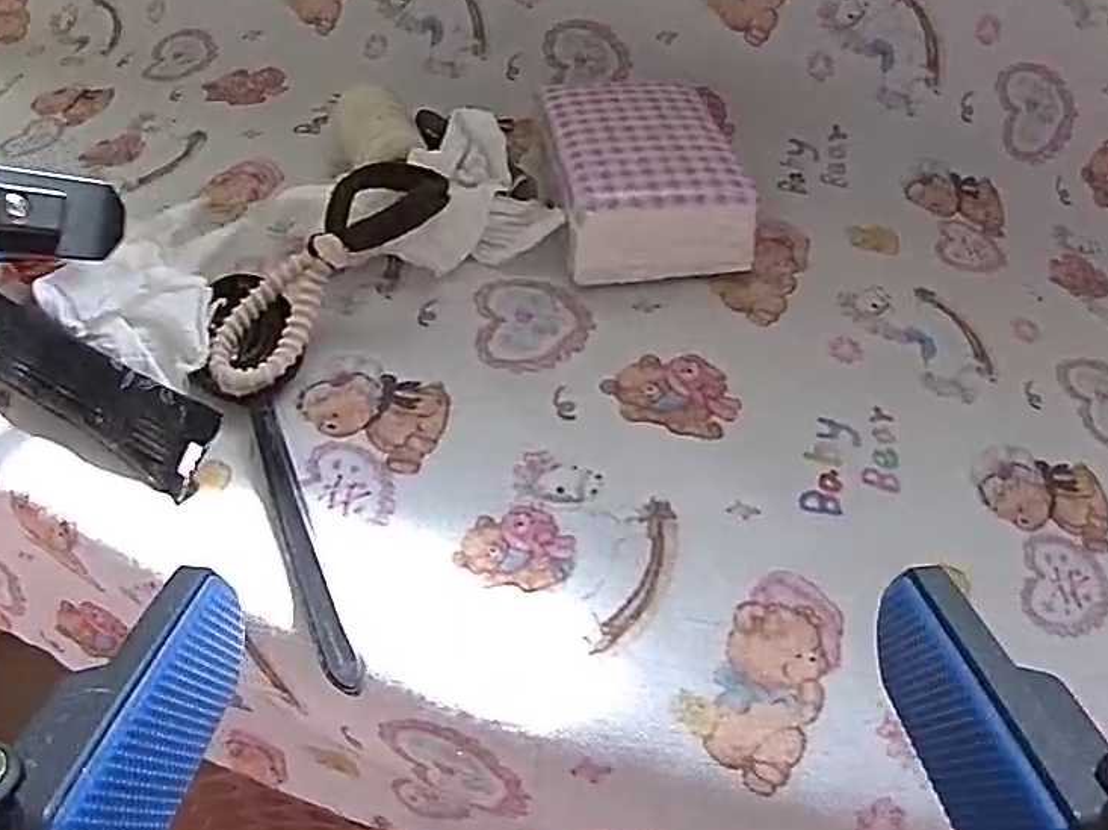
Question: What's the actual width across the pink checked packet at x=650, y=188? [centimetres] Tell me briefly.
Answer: The physical width of the pink checked packet at x=650, y=188 comes out to 5.4cm.

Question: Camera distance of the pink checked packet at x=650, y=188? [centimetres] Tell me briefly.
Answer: The distance between the lens and the pink checked packet at x=650, y=188 is 24.5cm.

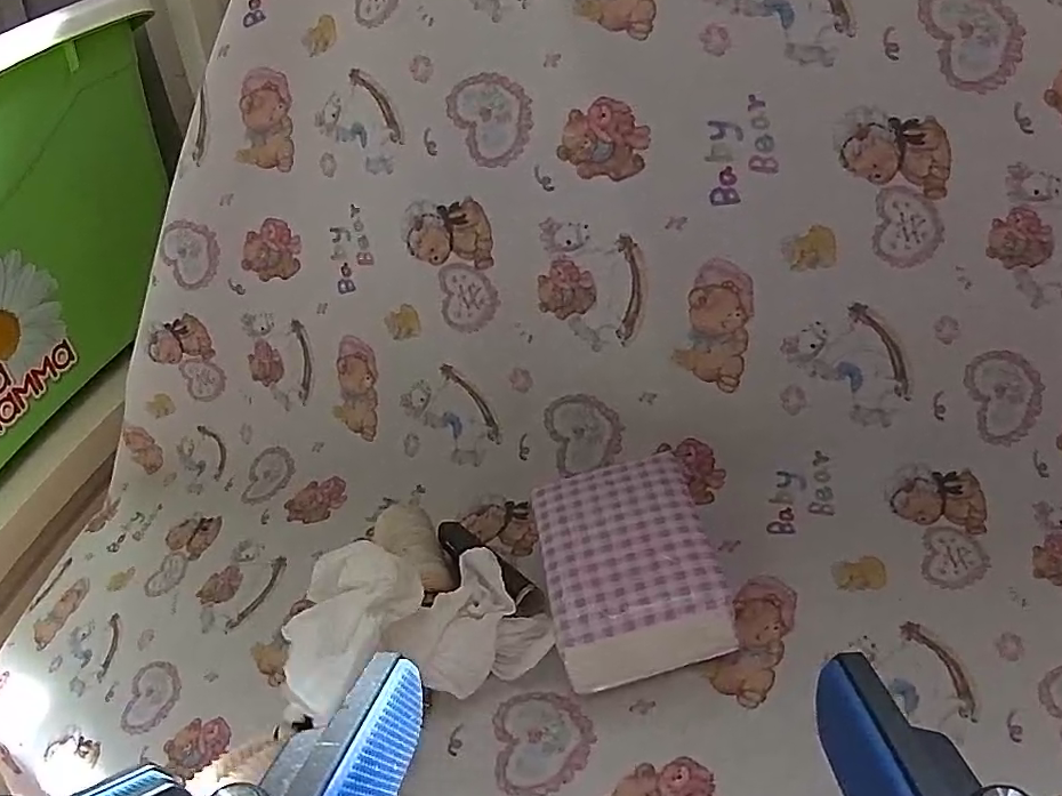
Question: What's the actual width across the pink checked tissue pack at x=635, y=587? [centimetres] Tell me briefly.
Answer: The physical width of the pink checked tissue pack at x=635, y=587 comes out to 5.1cm.

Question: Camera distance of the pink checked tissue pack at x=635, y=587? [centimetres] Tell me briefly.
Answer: The distance between the lens and the pink checked tissue pack at x=635, y=587 is 20.2cm.

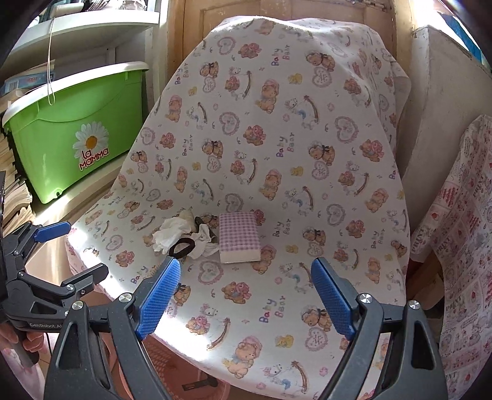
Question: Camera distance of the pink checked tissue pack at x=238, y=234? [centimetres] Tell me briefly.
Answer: The distance between the lens and the pink checked tissue pack at x=238, y=234 is 24.0cm.

